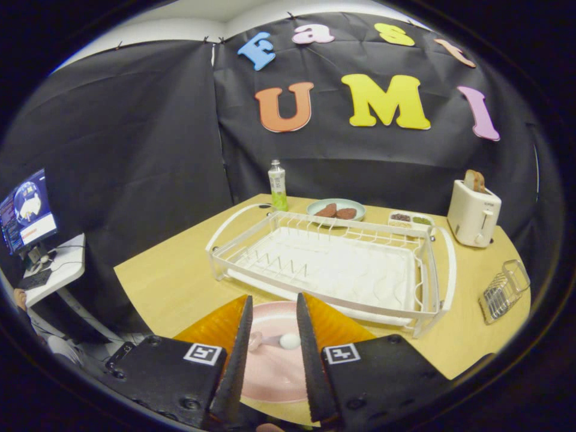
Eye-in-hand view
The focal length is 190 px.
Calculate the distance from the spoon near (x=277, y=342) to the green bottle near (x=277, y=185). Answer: Roughly 22.1 inches in a straight line.
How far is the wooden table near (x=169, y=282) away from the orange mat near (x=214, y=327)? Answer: The distance is about 14.9 inches.
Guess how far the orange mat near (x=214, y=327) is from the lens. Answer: Somewhere near 3.4 inches.
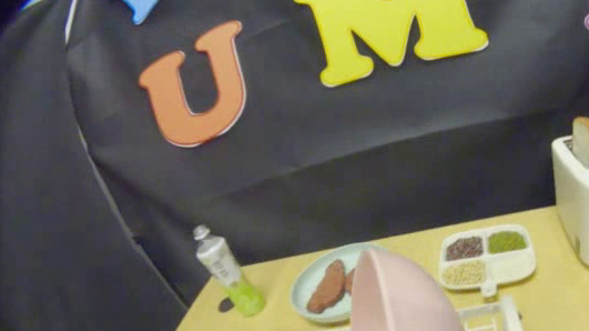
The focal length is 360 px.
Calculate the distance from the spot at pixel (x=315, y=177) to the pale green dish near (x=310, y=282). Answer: Roughly 10.8 inches in a straight line.
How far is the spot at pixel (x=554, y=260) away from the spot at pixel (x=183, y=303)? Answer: The distance is about 40.6 inches.
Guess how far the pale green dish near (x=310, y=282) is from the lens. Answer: Somewhere near 26.8 inches.
